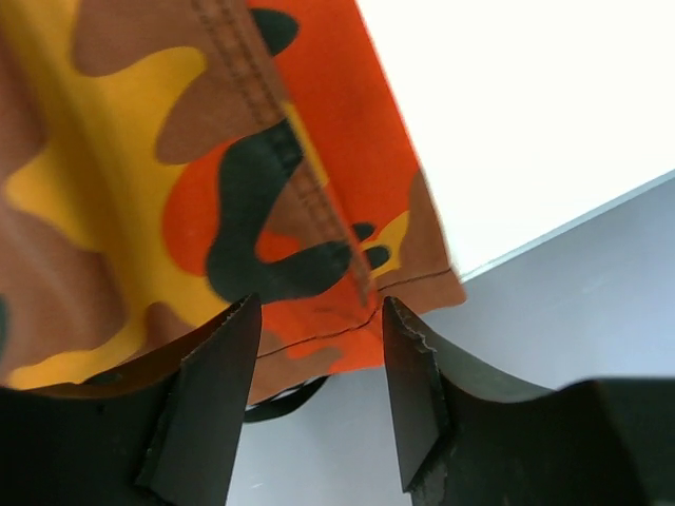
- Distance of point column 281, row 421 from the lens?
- ~237 mm
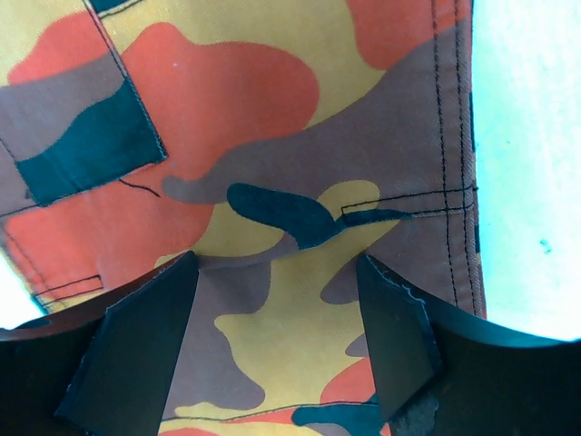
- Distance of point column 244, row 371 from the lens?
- ~179 mm
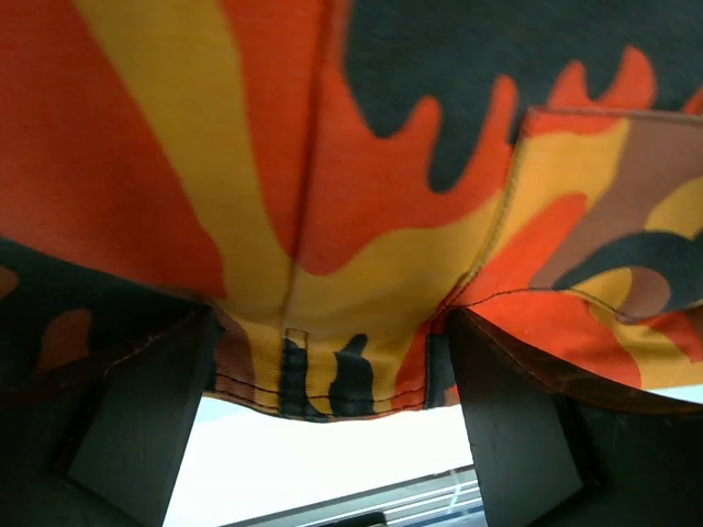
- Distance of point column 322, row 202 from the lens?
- ~109 mm
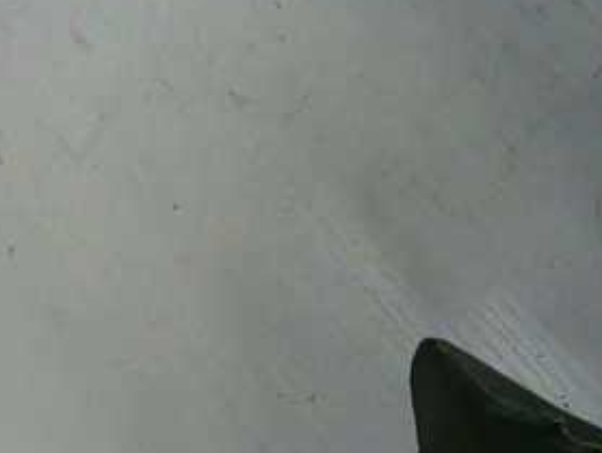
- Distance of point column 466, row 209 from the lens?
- ~219 mm
